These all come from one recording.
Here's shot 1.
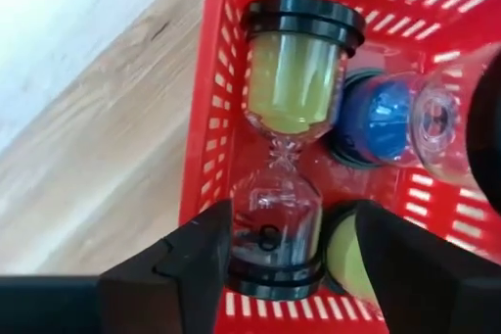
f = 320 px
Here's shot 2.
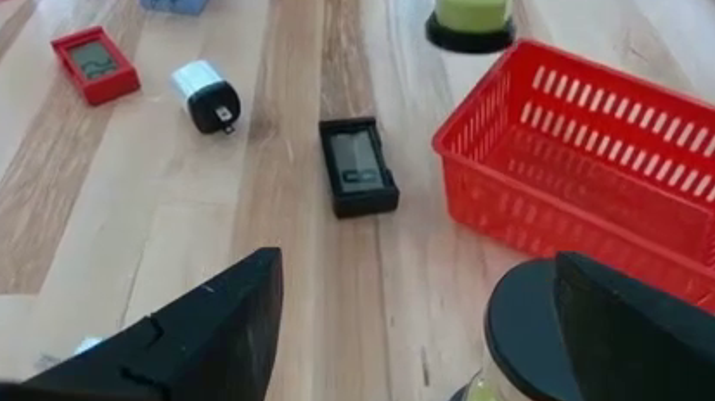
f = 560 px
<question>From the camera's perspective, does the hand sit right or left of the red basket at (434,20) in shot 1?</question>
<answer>left</answer>
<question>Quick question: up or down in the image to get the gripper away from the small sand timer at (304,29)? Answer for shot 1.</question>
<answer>down</answer>
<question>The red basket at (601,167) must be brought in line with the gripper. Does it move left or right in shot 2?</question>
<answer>left</answer>
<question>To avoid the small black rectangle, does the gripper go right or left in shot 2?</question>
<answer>right</answer>
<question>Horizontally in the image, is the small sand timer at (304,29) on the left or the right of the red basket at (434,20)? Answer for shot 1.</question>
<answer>left</answer>
